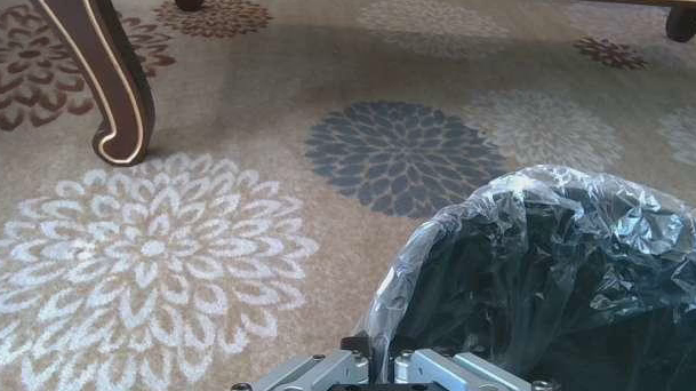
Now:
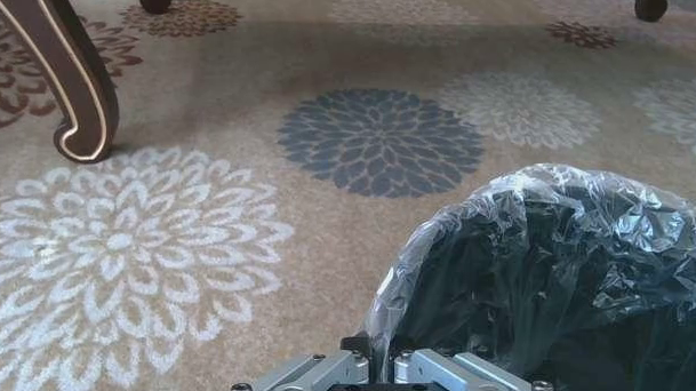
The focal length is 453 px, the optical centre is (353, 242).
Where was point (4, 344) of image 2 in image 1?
[46, 345]
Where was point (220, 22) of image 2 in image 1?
[251, 23]
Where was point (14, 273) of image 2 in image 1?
[54, 275]
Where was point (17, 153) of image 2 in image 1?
[56, 153]
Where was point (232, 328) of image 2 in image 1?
[258, 342]
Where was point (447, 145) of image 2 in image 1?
[470, 166]
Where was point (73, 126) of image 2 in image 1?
[112, 131]
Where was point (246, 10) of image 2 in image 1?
[277, 12]
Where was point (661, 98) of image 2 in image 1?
[685, 126]
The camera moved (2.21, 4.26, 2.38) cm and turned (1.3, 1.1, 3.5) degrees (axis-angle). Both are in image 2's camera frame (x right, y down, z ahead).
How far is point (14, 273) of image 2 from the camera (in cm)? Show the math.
Same point in image 1: (54, 275)
Lens distortion: small
Without the rotation = (54, 275) rotated by (-1.3, -1.1, -3.5) degrees = (44, 305)
Shift in y = 305 − 273 = 32 px
Pixels from centre = 305 − 242 = 63 px
Depth = (focal length × move down − pixels from centre × move ahead) / shift = (453 × 4.26 − 63 × 2.38) / 32 = (1929.78 − 149.94) / 32 = 1779.84 / 32 = 55.6 cm
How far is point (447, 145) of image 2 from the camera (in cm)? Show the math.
Same point in image 1: (470, 166)
Lens distortion: small
Without the rotation = (470, 166) rotated by (-1.3, -1.1, -3.5) degrees = (456, 170)
Shift in y = 170 − 145 = 25 px
Pixels from centre = 170 − 242 = -72 px
Depth = (focal length × move down − pixels from centre × move ahead) / shift = (453 × 4.26 − (-72) × 2.38) / 25 = (1929.78 − (-171.36)) / 25 = 2101.14 / 25 = 84.0 cm
